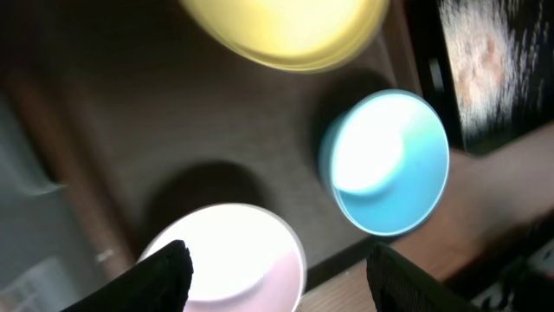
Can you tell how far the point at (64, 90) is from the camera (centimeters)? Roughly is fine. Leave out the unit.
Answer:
19
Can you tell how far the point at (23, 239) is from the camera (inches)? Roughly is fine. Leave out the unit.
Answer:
6
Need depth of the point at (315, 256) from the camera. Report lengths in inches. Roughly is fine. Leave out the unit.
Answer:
11
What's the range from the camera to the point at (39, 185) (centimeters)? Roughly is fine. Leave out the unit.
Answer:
17
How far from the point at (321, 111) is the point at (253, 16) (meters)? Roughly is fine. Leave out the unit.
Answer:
0.10
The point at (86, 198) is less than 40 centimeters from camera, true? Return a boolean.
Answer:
True
